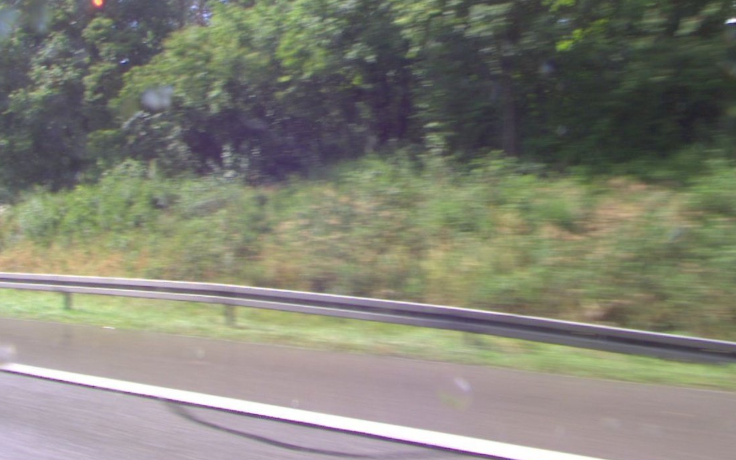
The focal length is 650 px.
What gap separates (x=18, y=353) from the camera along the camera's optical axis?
8154 mm

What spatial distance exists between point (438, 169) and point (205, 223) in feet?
19.2

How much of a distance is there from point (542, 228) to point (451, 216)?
1.73m

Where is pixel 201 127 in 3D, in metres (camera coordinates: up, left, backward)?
(3.07, 5.19, -20.02)

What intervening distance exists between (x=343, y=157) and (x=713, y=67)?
9252mm

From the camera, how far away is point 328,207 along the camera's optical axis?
14554 mm

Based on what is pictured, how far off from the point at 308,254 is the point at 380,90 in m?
9.20

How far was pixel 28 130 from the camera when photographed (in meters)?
22.9

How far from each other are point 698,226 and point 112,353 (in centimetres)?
907

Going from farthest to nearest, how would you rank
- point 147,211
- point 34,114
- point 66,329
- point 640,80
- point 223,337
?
point 34,114 > point 147,211 > point 640,80 > point 66,329 > point 223,337

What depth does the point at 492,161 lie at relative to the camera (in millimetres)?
15422

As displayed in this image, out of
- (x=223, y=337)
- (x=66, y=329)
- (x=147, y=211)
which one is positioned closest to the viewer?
(x=223, y=337)

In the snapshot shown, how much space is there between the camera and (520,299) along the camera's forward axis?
10992 millimetres

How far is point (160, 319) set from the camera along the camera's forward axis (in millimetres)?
10897

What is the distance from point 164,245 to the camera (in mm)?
15773

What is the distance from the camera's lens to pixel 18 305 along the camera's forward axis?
42.1 feet

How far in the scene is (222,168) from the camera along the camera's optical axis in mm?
20883

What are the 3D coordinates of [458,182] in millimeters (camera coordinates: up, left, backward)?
(1094, -2127, -15693)

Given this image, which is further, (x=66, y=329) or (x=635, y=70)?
(x=635, y=70)

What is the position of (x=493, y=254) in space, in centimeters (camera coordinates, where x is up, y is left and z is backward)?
(-42, -223, -1192)

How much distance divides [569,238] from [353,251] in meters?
4.00

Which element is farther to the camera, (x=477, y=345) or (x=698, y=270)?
(x=698, y=270)
